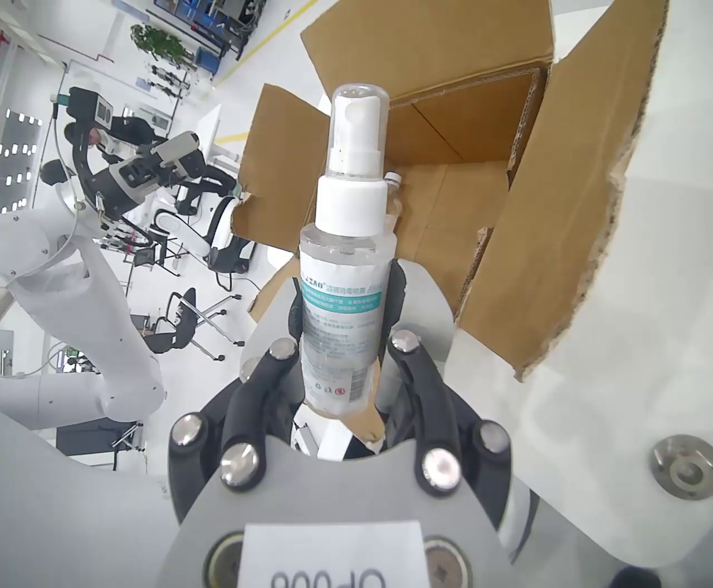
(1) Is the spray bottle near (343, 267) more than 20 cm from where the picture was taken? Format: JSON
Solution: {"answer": false}
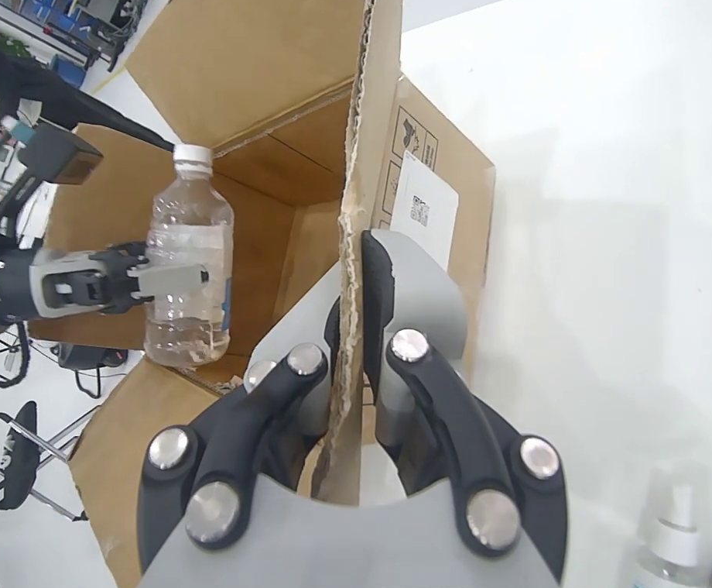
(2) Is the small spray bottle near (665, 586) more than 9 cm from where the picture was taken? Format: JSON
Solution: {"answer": true}
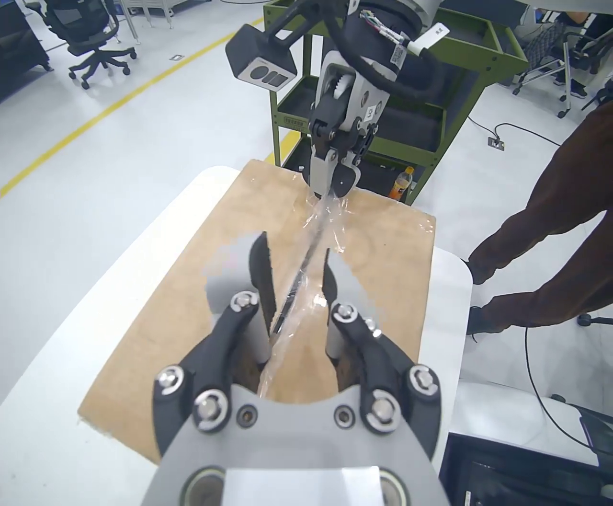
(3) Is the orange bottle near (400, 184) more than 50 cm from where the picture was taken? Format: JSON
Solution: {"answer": true}
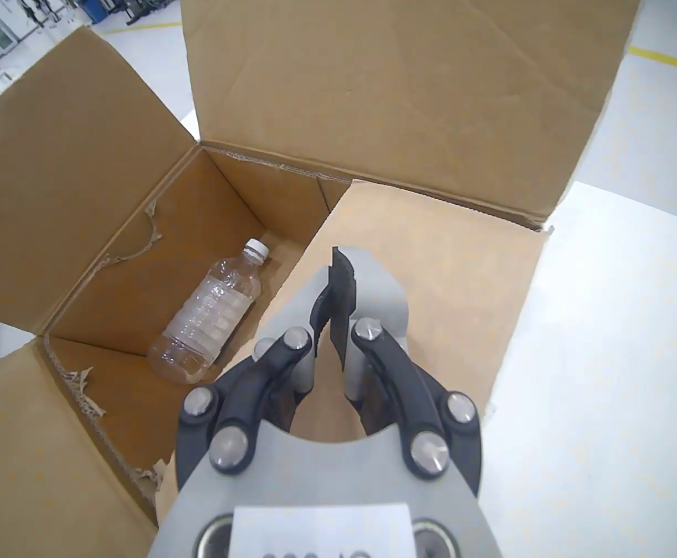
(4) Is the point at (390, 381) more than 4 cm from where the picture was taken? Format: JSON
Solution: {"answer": true}
